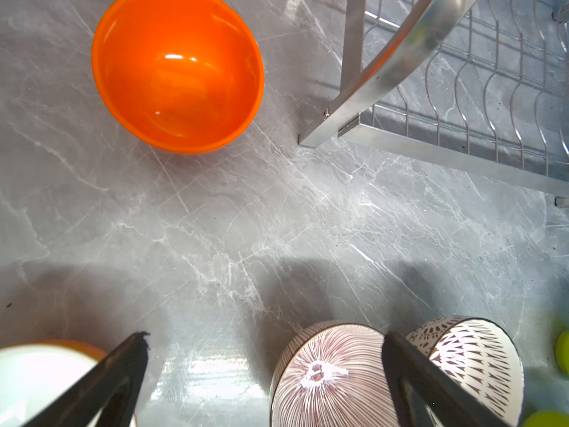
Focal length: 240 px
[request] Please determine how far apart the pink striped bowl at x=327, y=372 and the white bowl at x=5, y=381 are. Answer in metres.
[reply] 0.231 metres
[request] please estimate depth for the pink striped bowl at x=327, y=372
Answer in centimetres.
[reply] 22.2 centimetres
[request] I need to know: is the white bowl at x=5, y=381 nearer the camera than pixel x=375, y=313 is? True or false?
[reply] true
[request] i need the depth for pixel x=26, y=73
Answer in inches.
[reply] 6.7 inches
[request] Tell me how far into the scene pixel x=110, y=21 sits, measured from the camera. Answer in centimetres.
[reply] 14.1 centimetres
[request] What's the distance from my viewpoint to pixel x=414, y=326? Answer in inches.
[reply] 10.6 inches
